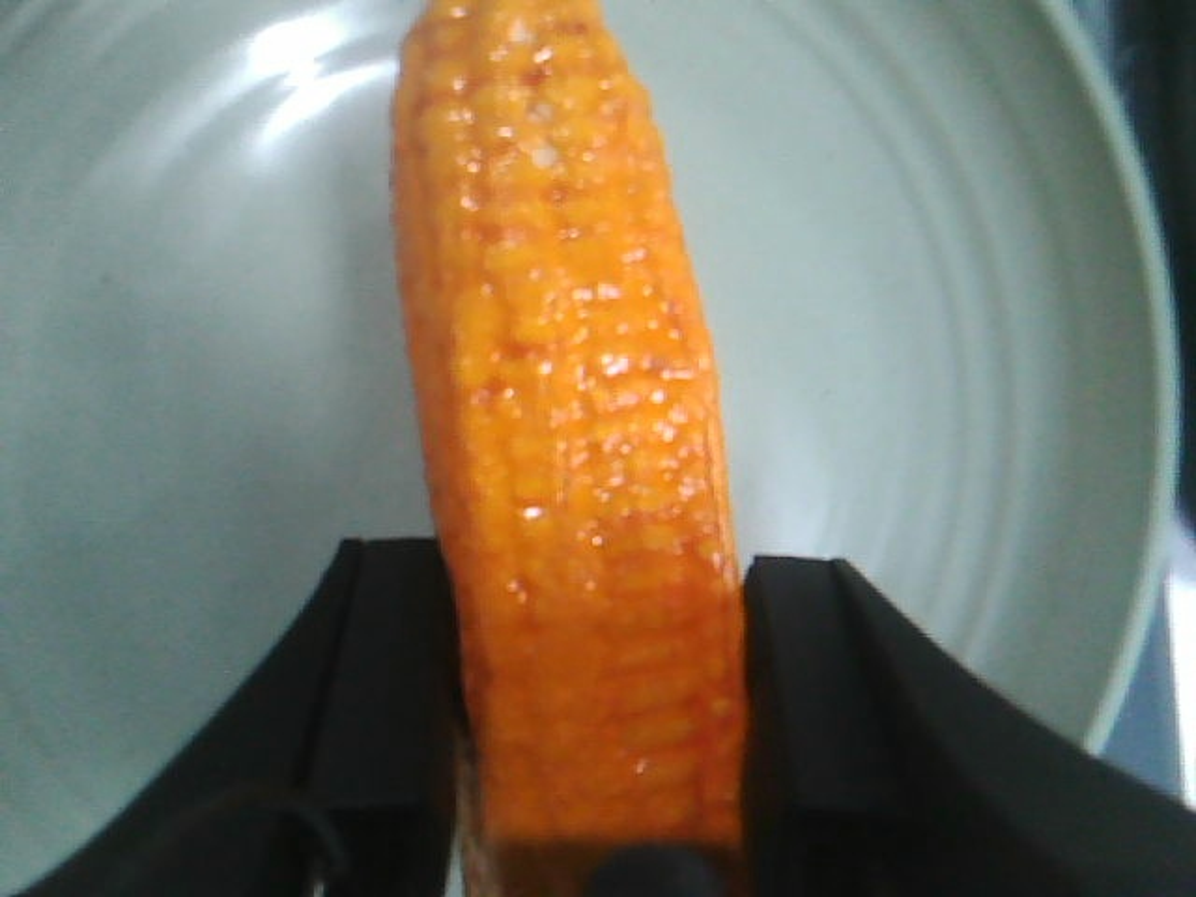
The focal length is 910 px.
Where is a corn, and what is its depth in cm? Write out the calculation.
Pixel: (563, 374)
Edge pixels: (427, 465), (722, 434)
Size in pixels = sqrt((722 - 427)^2 + (465 - 434)^2) = 297 px
Physical size: about 3.3 cm
Depth = focal length * physical size / size in pixels = 910 * 3.3 / 297 = 10.1 cm
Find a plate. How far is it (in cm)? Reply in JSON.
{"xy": [935, 374], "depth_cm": 15.3}
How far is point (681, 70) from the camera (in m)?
0.149
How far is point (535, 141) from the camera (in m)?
0.098
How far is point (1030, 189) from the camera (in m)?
0.143
